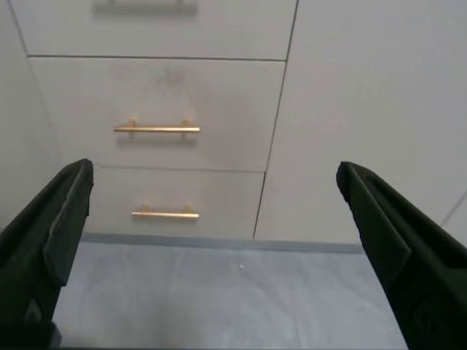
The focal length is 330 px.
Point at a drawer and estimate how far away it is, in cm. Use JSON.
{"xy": [99, 90], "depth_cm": 53.2}
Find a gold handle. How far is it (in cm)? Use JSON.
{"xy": [187, 214], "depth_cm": 69.4}
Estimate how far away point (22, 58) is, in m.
0.507
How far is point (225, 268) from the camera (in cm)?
82.8
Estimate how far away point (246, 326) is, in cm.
72.2
